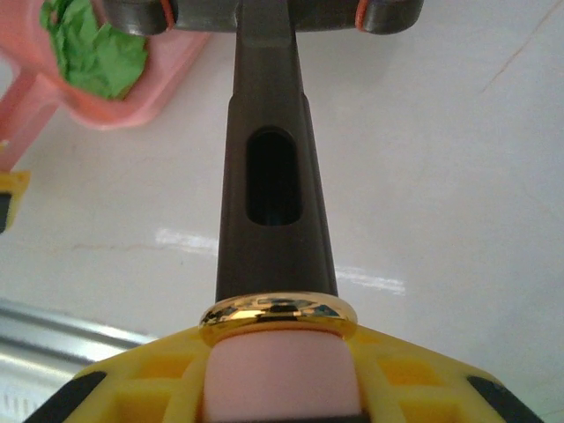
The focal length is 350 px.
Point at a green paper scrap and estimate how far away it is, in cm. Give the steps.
Location: (100, 61)
Opposite edges: (64, 79), (101, 25)
Size in pixels = √((101 - 64)² + (79 - 25)²) = 65 px
Physical size ≈ 4.3 cm
Depth = focal length × physical size / size in pixels = 350 × 4.3 / 65 = 23.2 cm
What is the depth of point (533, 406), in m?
0.230
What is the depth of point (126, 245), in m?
0.267
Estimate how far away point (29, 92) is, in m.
0.221
